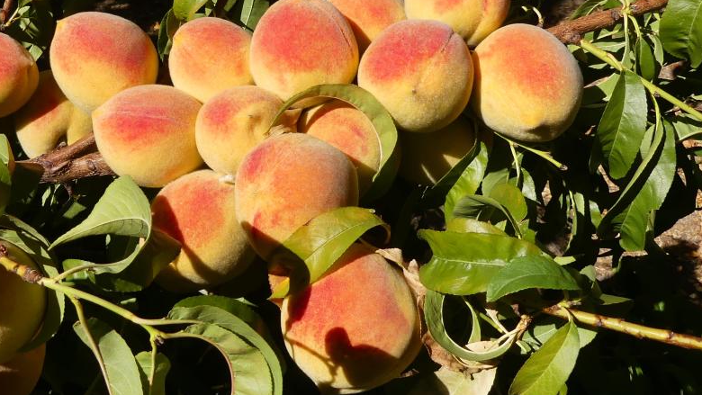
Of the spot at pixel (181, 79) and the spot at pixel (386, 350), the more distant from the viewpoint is the spot at pixel (181, 79).
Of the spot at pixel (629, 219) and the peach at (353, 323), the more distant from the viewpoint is the spot at pixel (629, 219).
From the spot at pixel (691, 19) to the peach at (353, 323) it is 27 cm.
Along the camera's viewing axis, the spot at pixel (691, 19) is 57 cm out.
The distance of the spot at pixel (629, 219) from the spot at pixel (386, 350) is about 19 cm.
